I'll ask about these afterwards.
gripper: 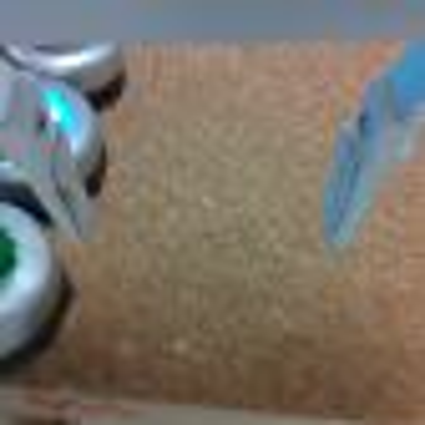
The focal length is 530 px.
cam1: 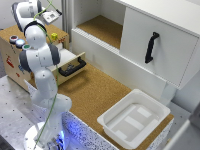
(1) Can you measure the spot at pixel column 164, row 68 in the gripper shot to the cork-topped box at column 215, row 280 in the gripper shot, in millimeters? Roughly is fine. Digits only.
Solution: 164
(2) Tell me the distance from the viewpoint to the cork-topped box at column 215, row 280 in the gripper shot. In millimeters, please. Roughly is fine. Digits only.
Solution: 262
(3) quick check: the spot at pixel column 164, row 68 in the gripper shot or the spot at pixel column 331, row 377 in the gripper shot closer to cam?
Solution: spot at pixel column 331, row 377 in the gripper shot
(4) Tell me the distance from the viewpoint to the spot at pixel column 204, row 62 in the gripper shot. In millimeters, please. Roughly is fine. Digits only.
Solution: 360
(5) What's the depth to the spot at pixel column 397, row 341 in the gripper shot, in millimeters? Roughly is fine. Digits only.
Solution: 246
